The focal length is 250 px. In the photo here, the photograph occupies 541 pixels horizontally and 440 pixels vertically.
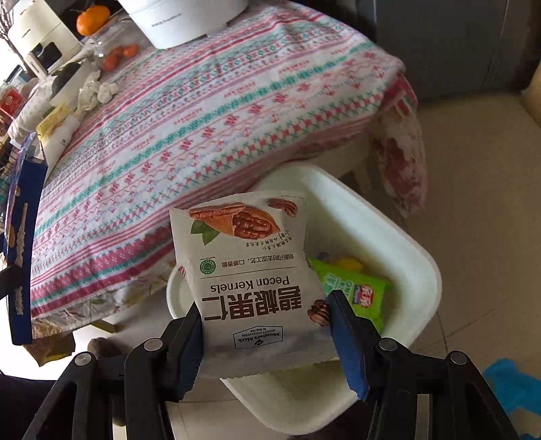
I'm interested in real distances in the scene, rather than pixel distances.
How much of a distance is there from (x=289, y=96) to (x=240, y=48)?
0.16m

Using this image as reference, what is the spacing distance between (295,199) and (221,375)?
80mm

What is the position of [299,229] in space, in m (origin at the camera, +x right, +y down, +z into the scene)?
(0.011, 0.000, 0.104)

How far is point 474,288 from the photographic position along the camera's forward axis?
0.39 meters

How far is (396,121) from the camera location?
0.26m

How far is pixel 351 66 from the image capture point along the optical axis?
0.713ft

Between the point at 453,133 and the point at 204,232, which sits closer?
the point at 204,232

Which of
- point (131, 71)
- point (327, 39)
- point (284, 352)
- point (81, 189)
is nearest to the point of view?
point (284, 352)

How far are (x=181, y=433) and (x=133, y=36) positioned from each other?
0.94 metres

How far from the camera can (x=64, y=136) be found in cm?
35.6

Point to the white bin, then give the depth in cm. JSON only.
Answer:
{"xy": [399, 230], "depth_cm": 21.8}

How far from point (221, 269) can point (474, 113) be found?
0.82 m

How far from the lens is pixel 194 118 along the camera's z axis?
0.894ft

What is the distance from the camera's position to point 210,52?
32.7cm

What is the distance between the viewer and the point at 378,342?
0.06 meters

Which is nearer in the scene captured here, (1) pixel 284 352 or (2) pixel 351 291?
(1) pixel 284 352

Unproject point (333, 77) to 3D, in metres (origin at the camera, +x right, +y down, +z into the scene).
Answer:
(0.062, -0.152, 0.219)

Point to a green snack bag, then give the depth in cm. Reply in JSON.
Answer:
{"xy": [352, 288], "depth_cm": 31.6}

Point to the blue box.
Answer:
[20, 244]

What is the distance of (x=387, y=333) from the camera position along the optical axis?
0.814 feet
